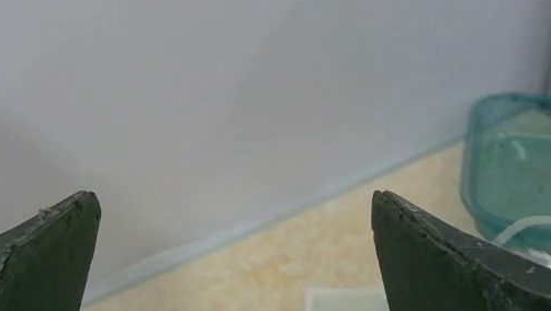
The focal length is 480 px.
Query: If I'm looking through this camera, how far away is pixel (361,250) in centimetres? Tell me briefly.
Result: I'd estimate 82.3 cm.
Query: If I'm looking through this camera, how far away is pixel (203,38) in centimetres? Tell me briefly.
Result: I'd estimate 67.7 cm.
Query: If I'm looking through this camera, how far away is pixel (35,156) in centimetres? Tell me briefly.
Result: I'd estimate 65.8 cm.
